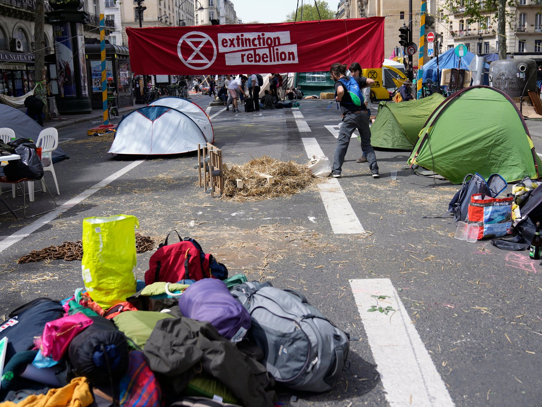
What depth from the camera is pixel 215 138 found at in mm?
15783

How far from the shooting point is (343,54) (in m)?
12.9

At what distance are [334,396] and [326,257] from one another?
93.1 inches

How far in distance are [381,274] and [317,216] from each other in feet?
6.90

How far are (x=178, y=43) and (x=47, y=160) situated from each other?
216 inches

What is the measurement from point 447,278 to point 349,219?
2134mm

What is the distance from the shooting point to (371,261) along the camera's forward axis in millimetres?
5311

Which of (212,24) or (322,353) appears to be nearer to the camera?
(322,353)

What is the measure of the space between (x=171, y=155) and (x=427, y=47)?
2415 centimetres

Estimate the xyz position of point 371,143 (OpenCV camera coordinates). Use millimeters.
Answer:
(2306, -1371, 12208)

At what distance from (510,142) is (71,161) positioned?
31.4 ft

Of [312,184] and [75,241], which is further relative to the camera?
[312,184]

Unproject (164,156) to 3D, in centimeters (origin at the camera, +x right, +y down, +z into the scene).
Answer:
(-255, -112, 1245)

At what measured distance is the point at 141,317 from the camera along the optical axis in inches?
122

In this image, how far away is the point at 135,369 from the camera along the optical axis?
2.72 metres

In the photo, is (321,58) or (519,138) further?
(321,58)

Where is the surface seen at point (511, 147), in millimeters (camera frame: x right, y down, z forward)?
(3683, -859, 8229)

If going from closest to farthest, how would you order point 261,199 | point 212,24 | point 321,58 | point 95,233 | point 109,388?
point 109,388
point 95,233
point 261,199
point 321,58
point 212,24

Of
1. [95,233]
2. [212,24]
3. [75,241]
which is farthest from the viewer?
[212,24]

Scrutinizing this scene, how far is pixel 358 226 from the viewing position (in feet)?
21.3

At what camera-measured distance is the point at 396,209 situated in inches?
286

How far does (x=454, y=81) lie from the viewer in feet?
91.1

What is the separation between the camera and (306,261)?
5323 mm
